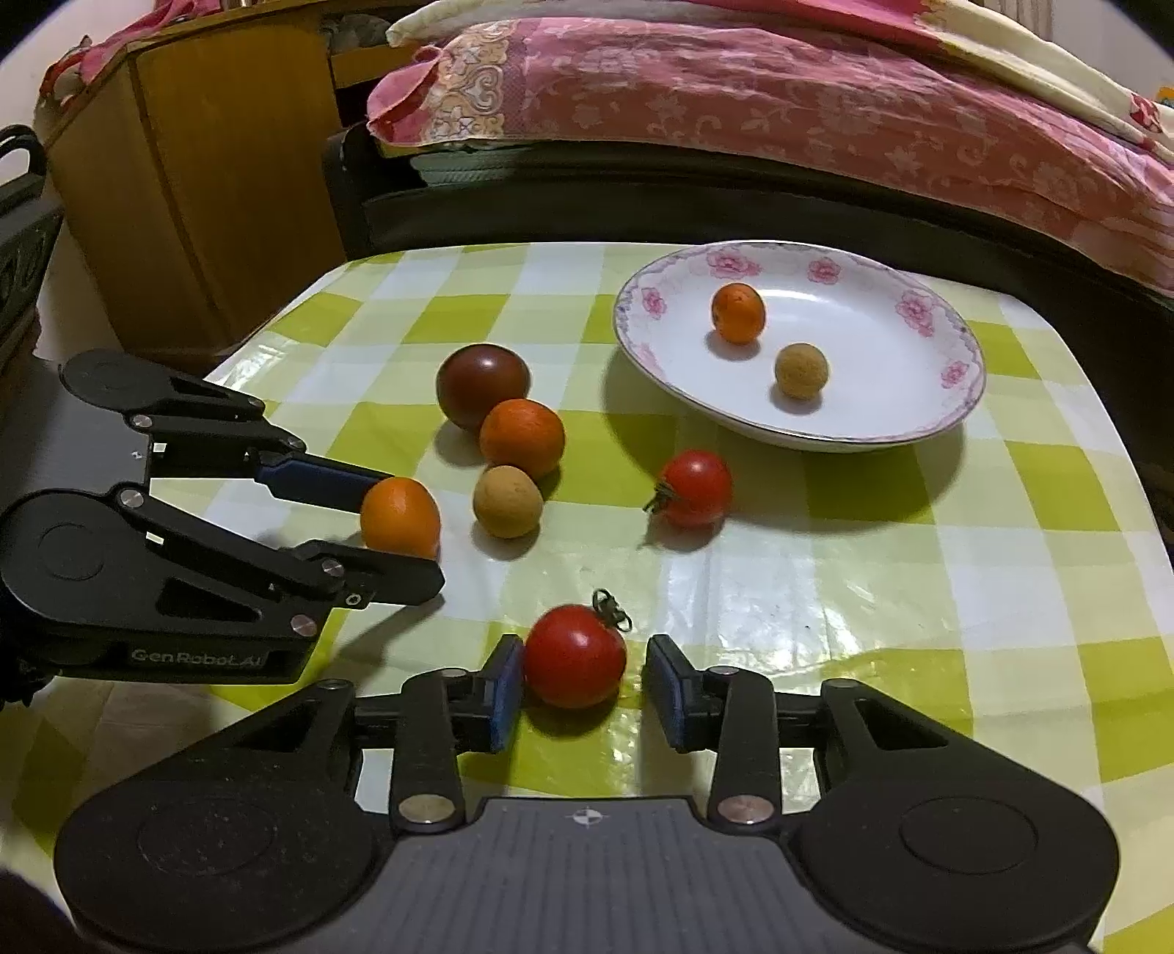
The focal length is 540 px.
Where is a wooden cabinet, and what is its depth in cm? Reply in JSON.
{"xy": [198, 183], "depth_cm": 48.2}
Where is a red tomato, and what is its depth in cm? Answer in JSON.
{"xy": [574, 656], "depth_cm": 12.8}
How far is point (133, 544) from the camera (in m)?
0.094
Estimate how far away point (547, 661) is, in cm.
13.0
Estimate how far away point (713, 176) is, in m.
0.309
